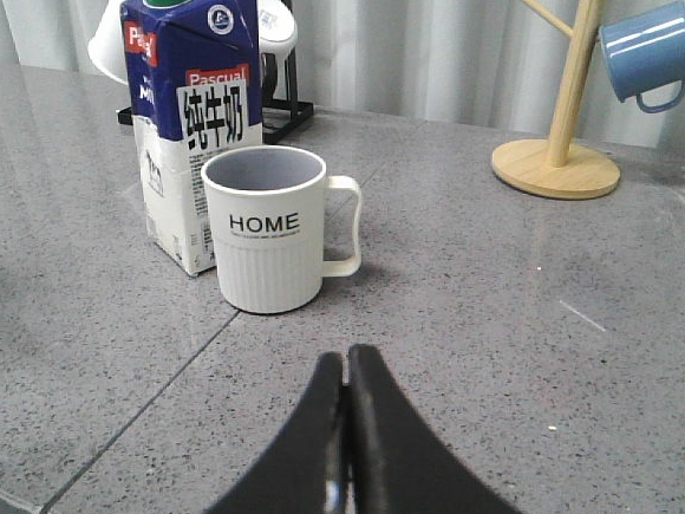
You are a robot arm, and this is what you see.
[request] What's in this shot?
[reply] A white mug printed with HOME stands by a Pascual milk carton on a speckled grey surface, with a blue mug hanging on a wooden stand and a dark gripper at the bottom.
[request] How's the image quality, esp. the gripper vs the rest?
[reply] Evenly lit; gripper blurry, rest fairly clear.
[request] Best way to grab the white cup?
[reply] Grip it by the handle or around the body and keep it upright in case there's liquid inside.
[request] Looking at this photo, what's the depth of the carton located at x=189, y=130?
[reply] 38.4 centimeters
